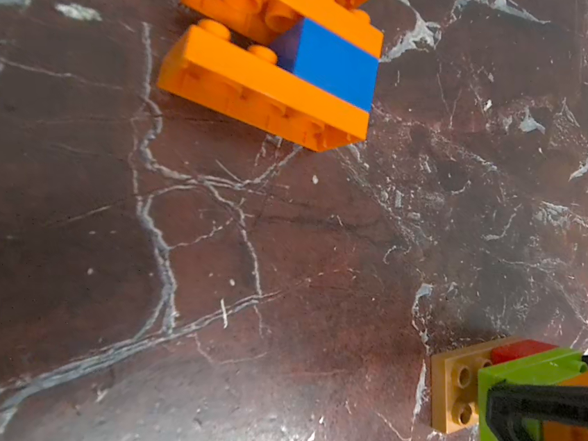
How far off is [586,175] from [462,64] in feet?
0.427

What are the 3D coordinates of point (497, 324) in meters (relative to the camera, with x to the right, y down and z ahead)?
(0.110, 0.052, 0.239)

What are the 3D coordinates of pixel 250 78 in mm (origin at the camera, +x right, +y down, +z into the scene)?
(-12, -39, 139)

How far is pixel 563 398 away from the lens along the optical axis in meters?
0.146

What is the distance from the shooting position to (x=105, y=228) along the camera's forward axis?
0.151 m

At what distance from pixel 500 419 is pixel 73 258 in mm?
160

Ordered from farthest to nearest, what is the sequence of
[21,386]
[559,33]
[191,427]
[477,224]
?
[559,33]
[477,224]
[191,427]
[21,386]

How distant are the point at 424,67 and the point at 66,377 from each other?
0.183m

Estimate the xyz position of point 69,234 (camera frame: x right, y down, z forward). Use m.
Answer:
(-0.064, 0.003, 0.147)

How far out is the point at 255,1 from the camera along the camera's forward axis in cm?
15.2

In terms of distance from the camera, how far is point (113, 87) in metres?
0.152

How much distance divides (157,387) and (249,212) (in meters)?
0.061

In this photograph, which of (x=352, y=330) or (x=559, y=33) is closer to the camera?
(x=352, y=330)

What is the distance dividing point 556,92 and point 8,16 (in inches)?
10.90

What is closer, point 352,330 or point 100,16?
point 100,16

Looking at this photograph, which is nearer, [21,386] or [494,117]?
[21,386]

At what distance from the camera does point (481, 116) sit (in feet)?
0.771

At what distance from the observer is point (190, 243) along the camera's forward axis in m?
0.163

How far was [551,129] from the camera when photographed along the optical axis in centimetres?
26.7

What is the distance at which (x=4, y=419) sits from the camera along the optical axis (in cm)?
13.9

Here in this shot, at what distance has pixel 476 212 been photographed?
23.3cm

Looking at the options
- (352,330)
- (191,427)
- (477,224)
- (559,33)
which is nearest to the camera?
(191,427)

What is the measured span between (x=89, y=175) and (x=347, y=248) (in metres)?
0.097
